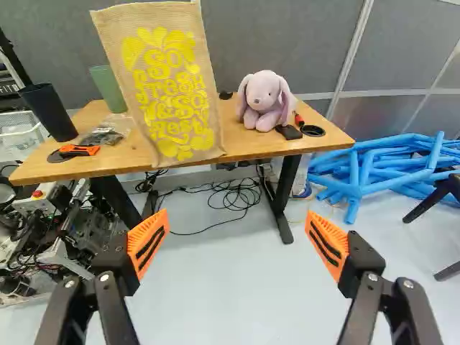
Prompt: Is the plush bunny less than 300 millimetres wide?
(A) Yes
(B) No
Response: (A) Yes

Prompt: how far and which way, in camera directions (left/right, up/down, forward/back), is the dark cup at (49, 113) from the bag at (172, 86)?
(A) left 436 millimetres, then down 6 millimetres, then forward 127 millimetres
(B) right 436 millimetres, then down 6 millimetres, then forward 127 millimetres
Response: (A) left 436 millimetres, then down 6 millimetres, then forward 127 millimetres

Prompt: Which side of the image would the green cup at (109, 88) move toward on its way to the plush bunny, the left or the right?
(A) left
(B) right
Response: (B) right

Prompt: Select farther or closer: relative to the camera, which way must the green cup at (109, 88) move to reach the bag at (172, 86)?
(A) closer
(B) farther
Response: (A) closer

Prompt: Thinking about the plush bunny, would the bag at (172, 86) need to go farther away from the camera or closer to the camera to end up in the same spot?
(A) closer
(B) farther
Response: (B) farther

